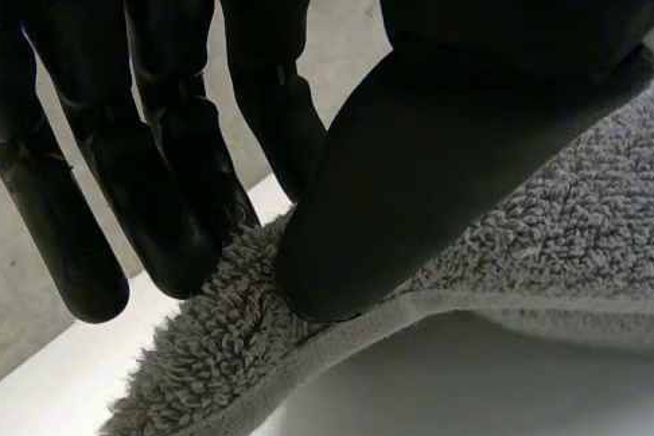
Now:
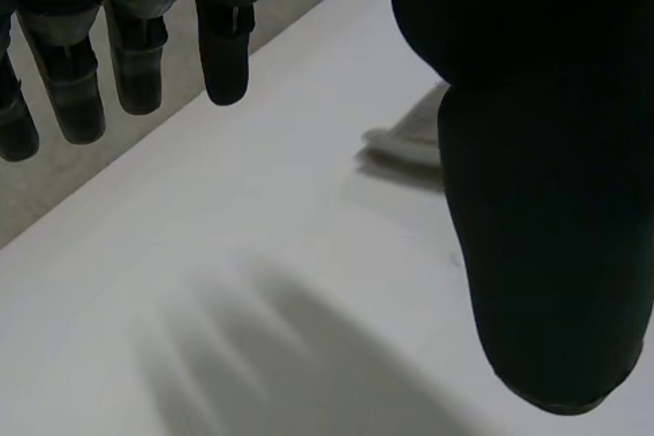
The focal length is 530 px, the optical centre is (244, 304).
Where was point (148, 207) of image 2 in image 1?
[97, 390]
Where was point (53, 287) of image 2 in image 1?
out of view
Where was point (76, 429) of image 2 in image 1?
out of view
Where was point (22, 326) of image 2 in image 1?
out of view
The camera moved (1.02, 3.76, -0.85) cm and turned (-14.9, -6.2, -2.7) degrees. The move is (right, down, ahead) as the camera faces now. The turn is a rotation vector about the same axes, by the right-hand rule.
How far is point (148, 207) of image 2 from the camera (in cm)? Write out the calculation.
In image 1: (97, 390)
Lens distortion: small
Corrected for the turn = (97, 390) rotated by (14.9, 6.2, 2.7) degrees = (158, 245)
Parallax in y = 245 - 207 = 38 px
Pixels from centre = 245 - 304 = -59 px
Depth = (focal length * move down - pixels from centre * move ahead) / parallax = (530 * 3.76 - (-59) * (-0.85)) / 38 = (1992.8 - 50.15) / 38 = 1942.65 / 38 = 51.1 cm
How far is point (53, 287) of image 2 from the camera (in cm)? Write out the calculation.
In image 1: out of view, so can't triangulate
Estimated depth ~ 48.8 cm
